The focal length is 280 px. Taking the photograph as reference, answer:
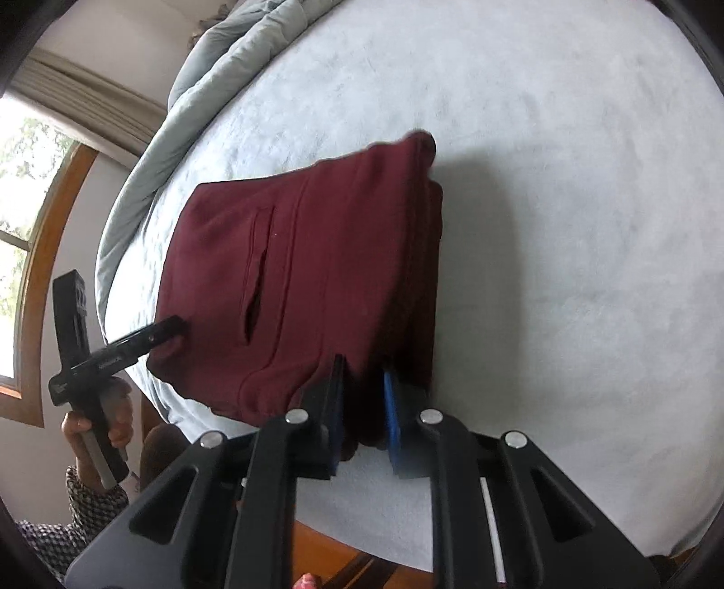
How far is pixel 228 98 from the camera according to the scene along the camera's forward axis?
563 millimetres

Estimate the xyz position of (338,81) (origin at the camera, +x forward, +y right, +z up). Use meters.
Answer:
(0.339, -0.041, 0.336)

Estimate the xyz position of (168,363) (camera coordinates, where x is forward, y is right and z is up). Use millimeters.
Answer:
(208, -183, -61)

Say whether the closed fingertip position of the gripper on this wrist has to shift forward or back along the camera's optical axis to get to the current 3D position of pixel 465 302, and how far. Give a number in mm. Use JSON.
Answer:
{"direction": "forward", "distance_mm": 30}

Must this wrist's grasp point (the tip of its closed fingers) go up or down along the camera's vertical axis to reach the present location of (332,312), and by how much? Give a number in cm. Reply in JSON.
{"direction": "up", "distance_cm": 2.9}

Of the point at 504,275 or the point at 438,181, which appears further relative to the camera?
the point at 438,181

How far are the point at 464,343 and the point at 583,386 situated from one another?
0.08 m

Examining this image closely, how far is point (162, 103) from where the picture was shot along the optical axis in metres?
0.90

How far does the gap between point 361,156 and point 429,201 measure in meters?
0.06

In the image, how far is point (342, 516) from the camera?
0.16 metres

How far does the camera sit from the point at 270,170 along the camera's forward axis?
1.087ft

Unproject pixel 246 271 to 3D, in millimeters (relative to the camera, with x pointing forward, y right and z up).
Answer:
(195, -88, 20)

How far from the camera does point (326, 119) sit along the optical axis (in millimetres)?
311

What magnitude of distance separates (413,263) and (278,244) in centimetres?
9.6

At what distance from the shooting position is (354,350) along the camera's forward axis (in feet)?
0.41

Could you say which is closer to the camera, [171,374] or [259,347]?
[259,347]

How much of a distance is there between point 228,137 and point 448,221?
52.8 cm

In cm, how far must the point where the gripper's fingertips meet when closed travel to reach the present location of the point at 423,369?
3.6

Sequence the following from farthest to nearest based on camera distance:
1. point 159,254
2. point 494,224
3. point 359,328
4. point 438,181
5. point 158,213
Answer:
point 158,213 → point 159,254 → point 438,181 → point 494,224 → point 359,328

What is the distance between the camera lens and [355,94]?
30.4 cm

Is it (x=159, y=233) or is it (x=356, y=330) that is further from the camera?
(x=159, y=233)

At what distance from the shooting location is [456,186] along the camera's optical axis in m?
0.18

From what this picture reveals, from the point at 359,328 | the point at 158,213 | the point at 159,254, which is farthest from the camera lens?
the point at 158,213

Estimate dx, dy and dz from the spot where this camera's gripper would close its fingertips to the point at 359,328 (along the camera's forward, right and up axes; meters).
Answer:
(0.001, -0.004, 0.022)

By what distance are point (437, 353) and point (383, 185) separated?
0.10 m

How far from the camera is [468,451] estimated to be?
61mm

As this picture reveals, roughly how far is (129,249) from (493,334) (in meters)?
0.88
